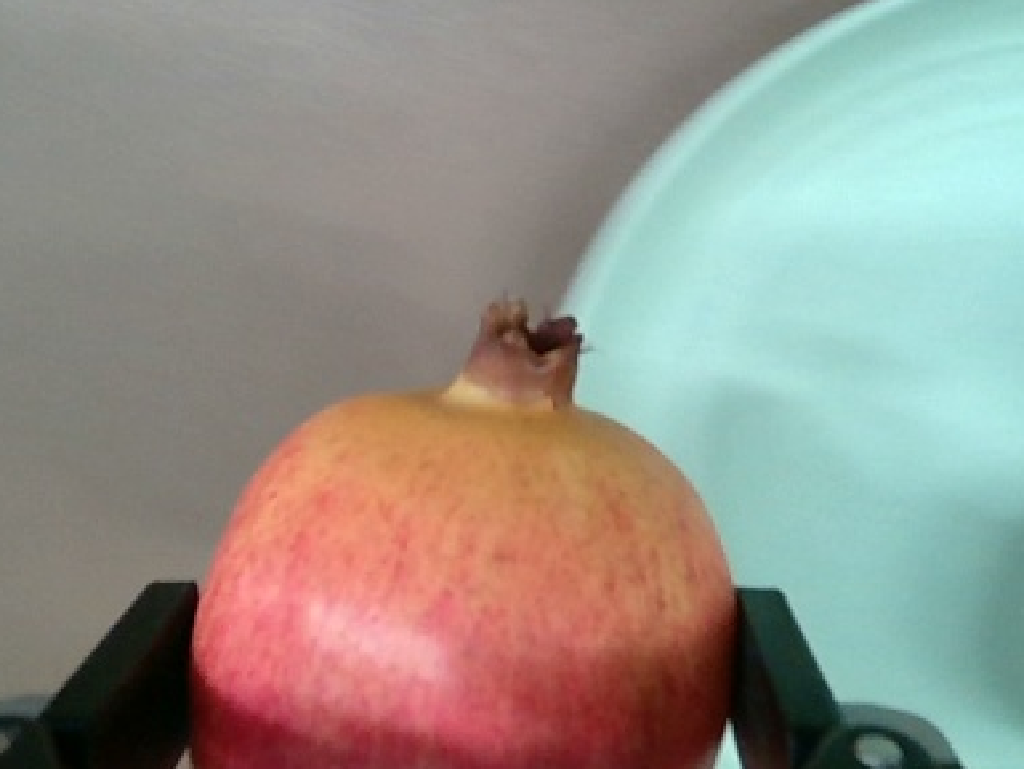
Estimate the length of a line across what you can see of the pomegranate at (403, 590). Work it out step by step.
Actual size ~ 7.1 cm
Opposite edges: (203, 590), (732, 590)
Size in pixels = 732 - 203 = 529 px
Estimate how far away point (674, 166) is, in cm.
22.1
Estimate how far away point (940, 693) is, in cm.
23.8
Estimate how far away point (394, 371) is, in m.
0.259
